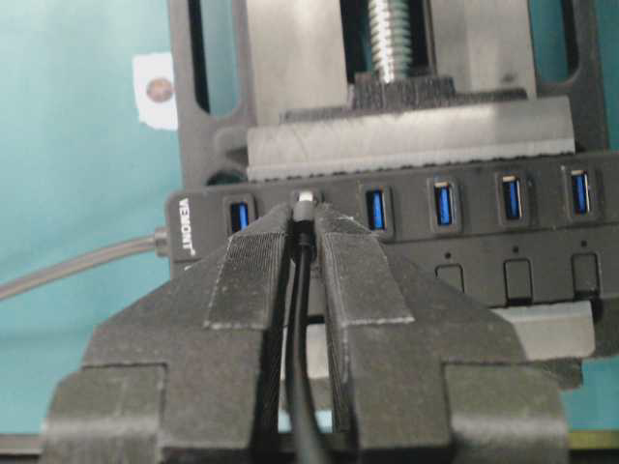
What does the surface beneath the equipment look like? It is a plain teal surface.
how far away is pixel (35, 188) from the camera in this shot Around 24.9 cm.
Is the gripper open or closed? Closed on a cable's plug
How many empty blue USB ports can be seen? There are five empty blue USB ports in view.
